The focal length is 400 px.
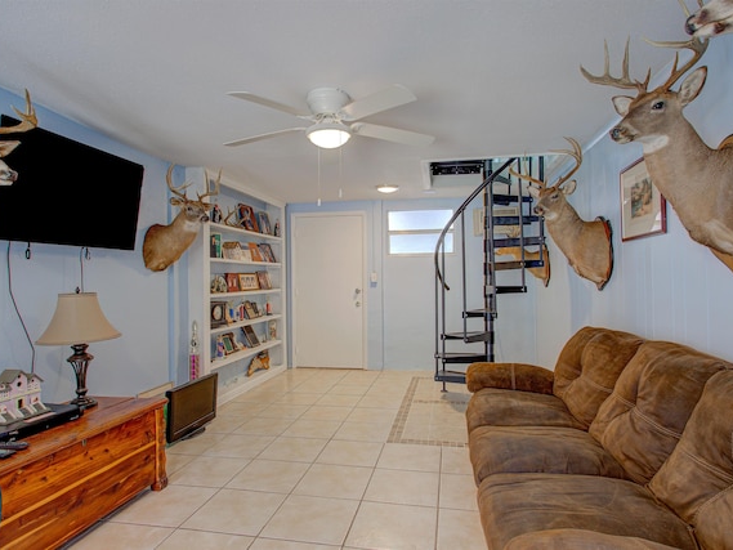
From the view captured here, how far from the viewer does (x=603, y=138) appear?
9.70 ft

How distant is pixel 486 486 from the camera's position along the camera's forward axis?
1.63m

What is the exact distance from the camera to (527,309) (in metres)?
4.99

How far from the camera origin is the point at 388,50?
6.19 ft

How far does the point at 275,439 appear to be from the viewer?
320 cm

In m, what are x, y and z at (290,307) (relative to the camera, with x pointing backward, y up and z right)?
(-5.75, -0.46, -1.07)

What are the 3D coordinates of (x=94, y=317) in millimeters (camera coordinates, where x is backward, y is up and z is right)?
(-2323, -240, -1531)

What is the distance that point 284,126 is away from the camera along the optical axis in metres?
2.84

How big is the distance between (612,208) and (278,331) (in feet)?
13.8

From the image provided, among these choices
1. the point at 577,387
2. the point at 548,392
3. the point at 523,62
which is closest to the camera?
the point at 523,62

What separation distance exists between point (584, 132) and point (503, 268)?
131 centimetres

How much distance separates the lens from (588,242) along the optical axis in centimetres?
291

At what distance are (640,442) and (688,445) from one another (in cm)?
28

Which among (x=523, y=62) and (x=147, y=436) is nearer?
(x=523, y=62)

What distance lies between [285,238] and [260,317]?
1225 mm

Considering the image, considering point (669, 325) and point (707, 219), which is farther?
point (669, 325)

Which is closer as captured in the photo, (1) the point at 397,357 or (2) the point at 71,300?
(2) the point at 71,300

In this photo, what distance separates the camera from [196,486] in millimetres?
2515

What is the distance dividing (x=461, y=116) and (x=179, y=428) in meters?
3.07

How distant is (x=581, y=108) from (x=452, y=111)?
2.74ft

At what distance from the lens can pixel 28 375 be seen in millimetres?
2109

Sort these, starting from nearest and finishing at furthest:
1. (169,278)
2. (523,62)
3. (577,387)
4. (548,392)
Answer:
(523,62) < (577,387) < (548,392) < (169,278)

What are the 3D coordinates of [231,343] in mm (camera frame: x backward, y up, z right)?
(-4583, -767, -1515)
